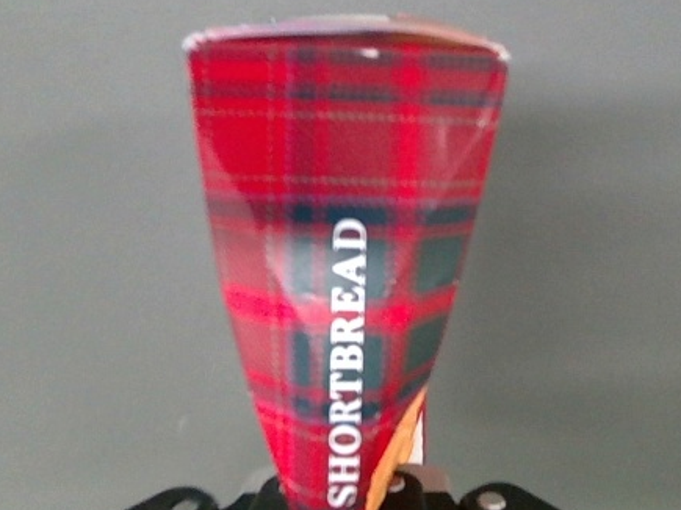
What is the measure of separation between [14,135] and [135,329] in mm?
139

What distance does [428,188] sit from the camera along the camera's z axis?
7.4cm

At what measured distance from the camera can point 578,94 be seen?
32.9 centimetres

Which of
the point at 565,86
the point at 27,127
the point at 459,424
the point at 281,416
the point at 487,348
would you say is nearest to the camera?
the point at 281,416

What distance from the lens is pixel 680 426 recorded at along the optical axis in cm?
41.3

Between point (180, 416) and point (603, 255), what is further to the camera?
point (180, 416)

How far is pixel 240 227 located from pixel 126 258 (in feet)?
1.119

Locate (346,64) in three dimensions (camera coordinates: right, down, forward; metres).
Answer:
(0.001, -0.022, 0.069)

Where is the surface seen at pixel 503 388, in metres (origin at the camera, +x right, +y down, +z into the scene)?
(0.113, 0.092, 0.412)

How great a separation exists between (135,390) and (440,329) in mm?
390

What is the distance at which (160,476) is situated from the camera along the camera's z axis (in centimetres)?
46.7

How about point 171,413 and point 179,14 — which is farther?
point 171,413

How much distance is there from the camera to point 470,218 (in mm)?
86

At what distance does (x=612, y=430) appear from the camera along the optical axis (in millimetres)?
419

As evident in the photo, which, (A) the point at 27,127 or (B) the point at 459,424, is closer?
(A) the point at 27,127

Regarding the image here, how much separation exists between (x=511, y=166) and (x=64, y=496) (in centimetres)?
40.8

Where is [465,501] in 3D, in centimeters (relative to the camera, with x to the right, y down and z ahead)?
(2.3, 4.5, 11.1)

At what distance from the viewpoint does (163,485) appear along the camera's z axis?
47.1 centimetres

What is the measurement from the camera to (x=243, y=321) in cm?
8.2

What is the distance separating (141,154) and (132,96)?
34 millimetres

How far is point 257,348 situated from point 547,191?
0.308 meters

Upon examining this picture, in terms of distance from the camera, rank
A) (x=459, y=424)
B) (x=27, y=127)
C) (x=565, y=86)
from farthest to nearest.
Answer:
1. (x=459, y=424)
2. (x=27, y=127)
3. (x=565, y=86)

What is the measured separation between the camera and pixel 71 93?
0.356 metres
